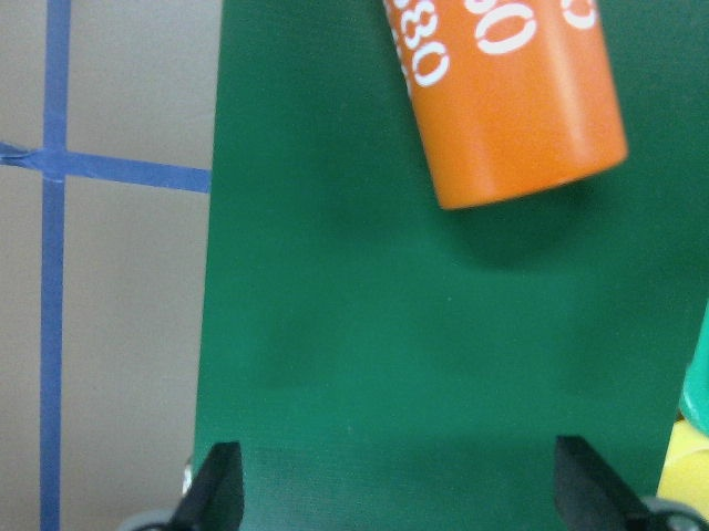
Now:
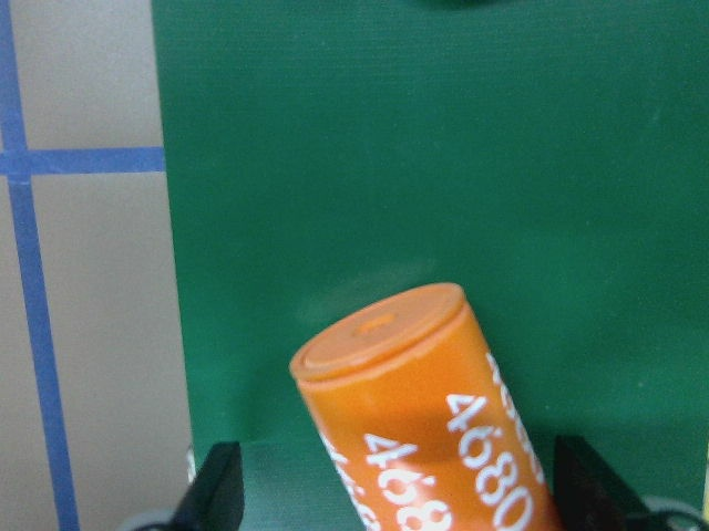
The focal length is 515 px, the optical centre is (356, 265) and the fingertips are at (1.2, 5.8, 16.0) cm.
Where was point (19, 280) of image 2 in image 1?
[39, 270]
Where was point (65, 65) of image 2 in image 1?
[116, 77]
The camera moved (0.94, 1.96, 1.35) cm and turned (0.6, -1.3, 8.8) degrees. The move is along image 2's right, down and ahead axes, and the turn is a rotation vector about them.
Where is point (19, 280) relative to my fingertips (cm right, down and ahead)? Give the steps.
In image 1: (39, 270)
Lens distortion: small
With the camera's turn undone = (39, 270) rotated by (-0.6, 1.3, -8.8) degrees = (59, 322)
Disparity in y = 322 - 280 = 42 px
Pixels from centre = 322 - 265 = 57 px
Depth = (focal length * move down - pixels from centre * move ahead) / disparity = (515 * 1.96 - 57 * 1.35) / 42 = (1009.4 - 76.95) / 42 = 932.45 / 42 = 22.2 cm
Right of the camera = (x - centre x) * depth / focal length = (19 - 356) * 22.2 / 515 = -14.5 cm
Down from the camera = (y - centre y) * depth / focal length = (280 - 265) * 22.2 / 515 = 0.6 cm
From the fingertips = (right, down, depth) - fingertips = (-14.5, 0.6, 22.2) - (1.2, 5.8, 16.0) = (-15.7, -5.2, 6.2) cm
Between the fingers? no
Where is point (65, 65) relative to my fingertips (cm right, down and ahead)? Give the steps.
In image 1: (116, 77)
Lens distortion: small
With the camera's turn undone = (116, 77) rotated by (-0.6, 1.3, -8.8) degrees = (106, 122)
Disparity in y = 122 - 65 = 57 px
Pixels from centre = 122 - 265 = -143 px
Depth = (focal length * move down - pixels from centre * move ahead) / disparity = (515 * 1.96 - (-143) * 1.35) / 57 = (1009.4 - (-193.05)) / 57 = 1202.45 / 57 = 21.1 cm
Right of the camera = (x - centre x) * depth / focal length = (65 - 356) * 21.1 / 515 = -11.9 cm
Down from the camera = (y - centre y) * depth / focal length = (65 - 265) * 21.1 / 515 = -8.2 cm
From the fingertips = (right, down, depth) - fingertips = (-11.9, -8.2, 21.1) - (1.2, 5.8, 16.0) = (-13.1, -14.0, 5.1) cm
Between the fingers? no
